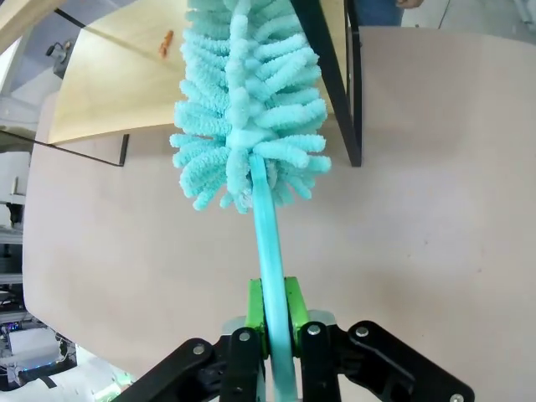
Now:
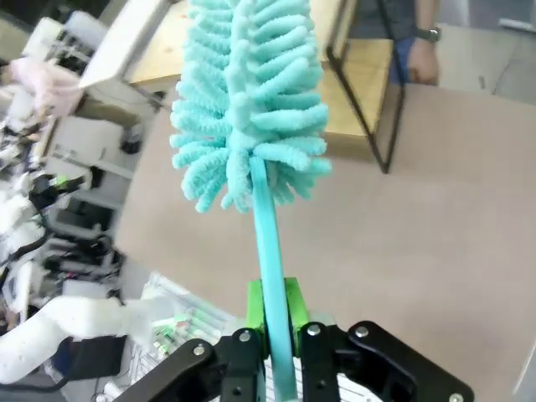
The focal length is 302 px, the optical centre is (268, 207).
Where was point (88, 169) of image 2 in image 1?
[4, 205]
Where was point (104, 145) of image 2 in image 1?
[15, 175]
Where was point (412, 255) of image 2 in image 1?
[418, 282]
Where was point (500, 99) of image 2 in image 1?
[495, 36]
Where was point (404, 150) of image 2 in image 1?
[378, 122]
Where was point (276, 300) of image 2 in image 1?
moved
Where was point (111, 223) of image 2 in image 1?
hidden
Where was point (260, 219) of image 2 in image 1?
moved
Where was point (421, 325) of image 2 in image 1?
hidden
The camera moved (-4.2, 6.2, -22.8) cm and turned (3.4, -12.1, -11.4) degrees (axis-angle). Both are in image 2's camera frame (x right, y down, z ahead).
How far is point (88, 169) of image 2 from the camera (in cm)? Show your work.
In image 1: (4, 205)
Lens distortion: too large to triangulate
Depth ≈ 256.2 cm
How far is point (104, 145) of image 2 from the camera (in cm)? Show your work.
In image 1: (15, 175)
Lens distortion: too large to triangulate
Depth ≈ 277.6 cm
